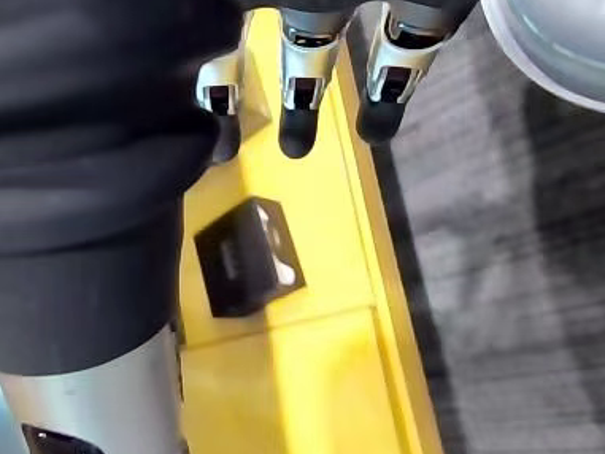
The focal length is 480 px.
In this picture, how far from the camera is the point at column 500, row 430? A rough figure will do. It's roughly 60 cm from the lens.
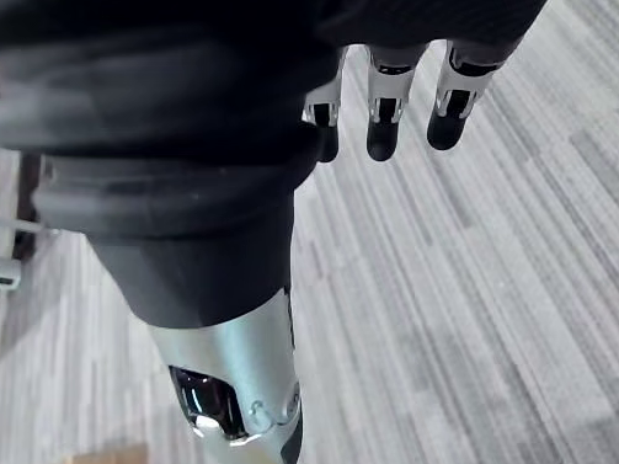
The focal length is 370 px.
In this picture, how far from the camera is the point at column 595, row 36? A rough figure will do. It's roughly 62 cm from the lens.
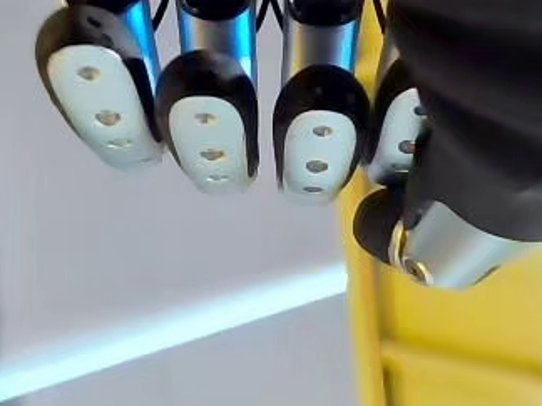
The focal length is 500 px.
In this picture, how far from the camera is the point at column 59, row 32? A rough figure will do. It's roughly 9 cm from the lens.
